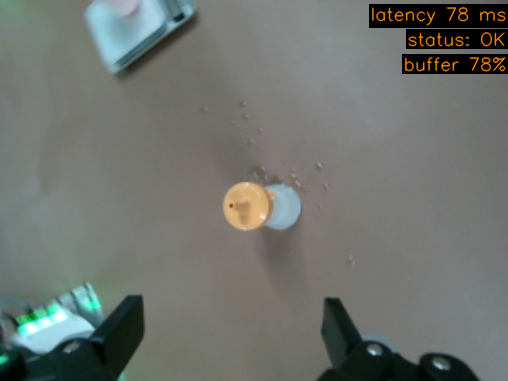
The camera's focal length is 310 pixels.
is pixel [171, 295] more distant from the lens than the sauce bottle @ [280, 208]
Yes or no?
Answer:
Yes
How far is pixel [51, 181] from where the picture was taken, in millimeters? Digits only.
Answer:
652
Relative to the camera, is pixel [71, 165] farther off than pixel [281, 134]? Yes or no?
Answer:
Yes
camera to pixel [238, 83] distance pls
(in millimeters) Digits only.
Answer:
524
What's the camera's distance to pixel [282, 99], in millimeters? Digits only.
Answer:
496
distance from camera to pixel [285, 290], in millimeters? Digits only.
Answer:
475
